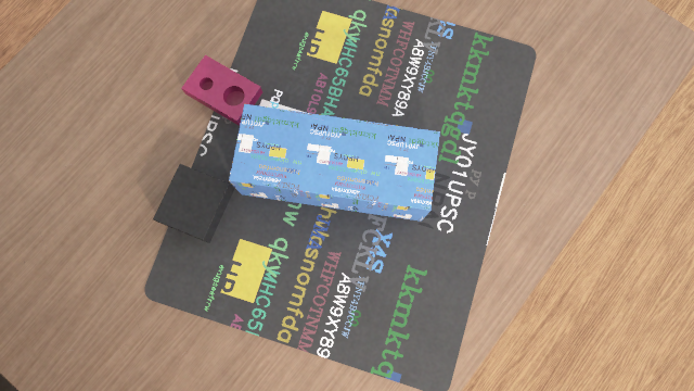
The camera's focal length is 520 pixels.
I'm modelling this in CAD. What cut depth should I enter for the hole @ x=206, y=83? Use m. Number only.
0.014
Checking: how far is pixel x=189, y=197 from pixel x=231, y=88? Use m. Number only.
0.160
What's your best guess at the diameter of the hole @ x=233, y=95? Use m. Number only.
0.028
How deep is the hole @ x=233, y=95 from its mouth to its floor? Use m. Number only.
0.018
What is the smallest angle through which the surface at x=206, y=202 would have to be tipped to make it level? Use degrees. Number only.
0
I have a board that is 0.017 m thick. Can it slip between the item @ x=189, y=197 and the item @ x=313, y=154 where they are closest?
No
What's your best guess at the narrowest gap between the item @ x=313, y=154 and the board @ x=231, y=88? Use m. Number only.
0.017
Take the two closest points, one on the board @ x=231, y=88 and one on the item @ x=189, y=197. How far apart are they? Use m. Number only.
0.082
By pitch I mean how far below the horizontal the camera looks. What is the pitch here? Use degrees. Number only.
78
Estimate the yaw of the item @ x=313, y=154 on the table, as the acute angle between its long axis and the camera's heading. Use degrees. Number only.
82
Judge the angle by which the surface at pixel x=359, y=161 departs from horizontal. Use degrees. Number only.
0
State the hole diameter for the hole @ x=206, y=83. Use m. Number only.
0.018
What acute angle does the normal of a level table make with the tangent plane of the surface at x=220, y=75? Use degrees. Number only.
90
